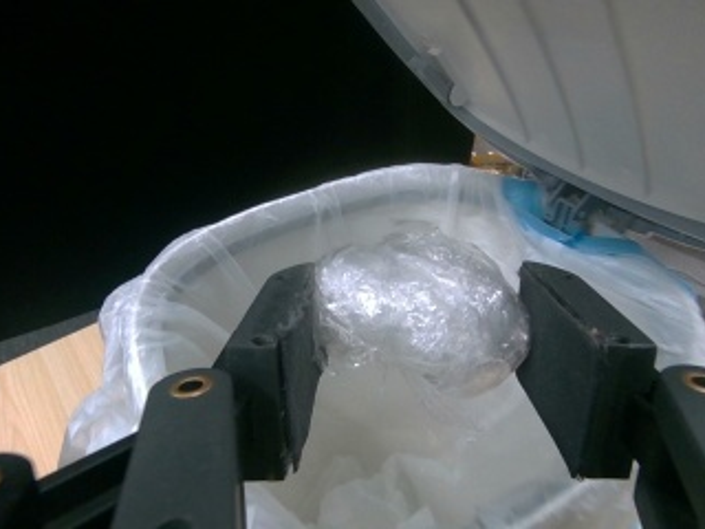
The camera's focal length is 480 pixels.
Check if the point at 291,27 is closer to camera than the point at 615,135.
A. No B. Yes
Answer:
A.
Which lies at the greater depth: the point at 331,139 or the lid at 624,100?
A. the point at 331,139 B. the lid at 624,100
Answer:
A.
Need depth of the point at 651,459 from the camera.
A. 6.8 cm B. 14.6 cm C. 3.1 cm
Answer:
A.
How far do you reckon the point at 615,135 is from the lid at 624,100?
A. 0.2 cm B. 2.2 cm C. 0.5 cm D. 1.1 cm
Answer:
B.
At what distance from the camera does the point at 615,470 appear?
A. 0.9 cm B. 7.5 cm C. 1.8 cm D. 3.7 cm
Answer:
B.
